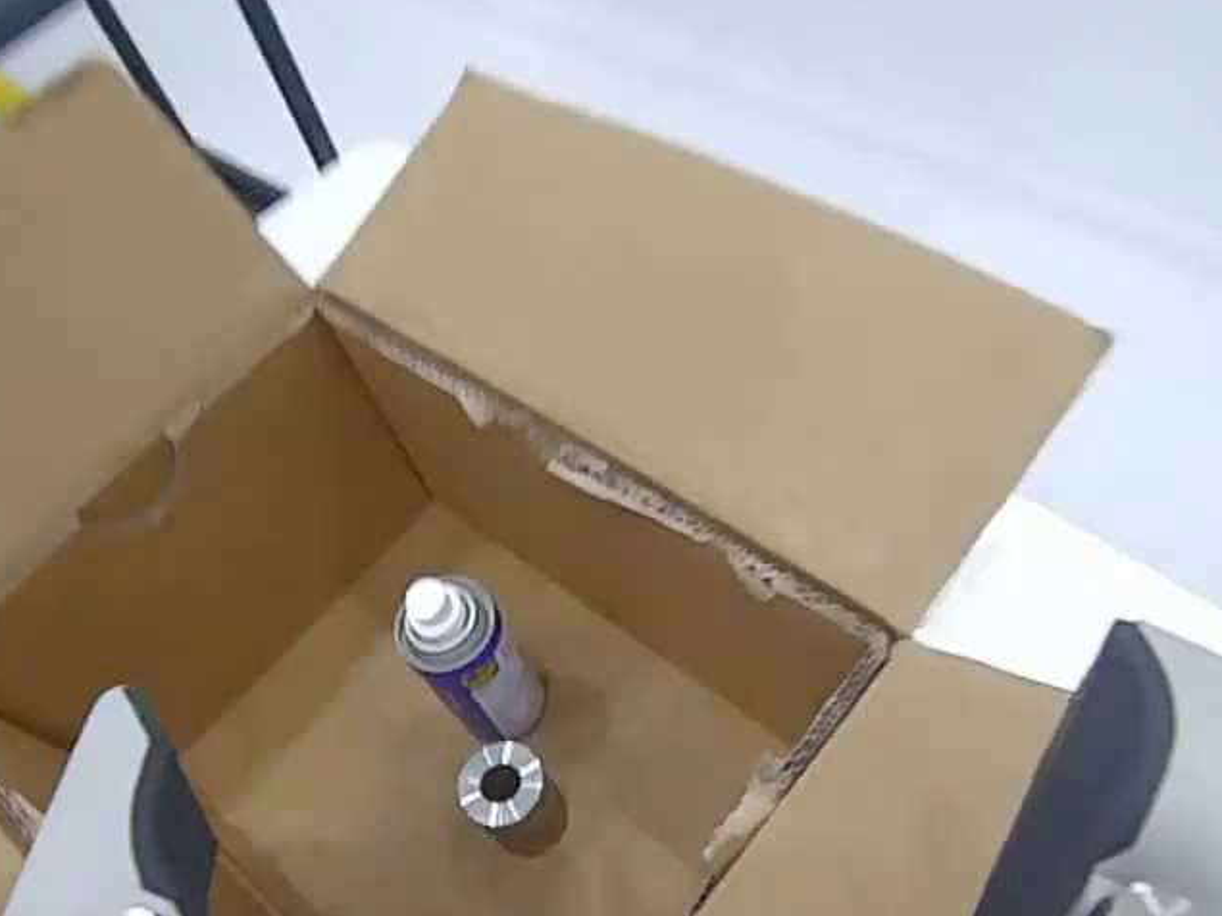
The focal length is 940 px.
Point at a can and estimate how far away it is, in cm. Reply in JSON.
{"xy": [447, 626], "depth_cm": 37.2}
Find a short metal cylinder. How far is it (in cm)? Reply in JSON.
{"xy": [507, 795], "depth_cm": 40.7}
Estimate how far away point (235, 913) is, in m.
0.40
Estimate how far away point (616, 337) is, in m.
0.35
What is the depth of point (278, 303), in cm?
40.5
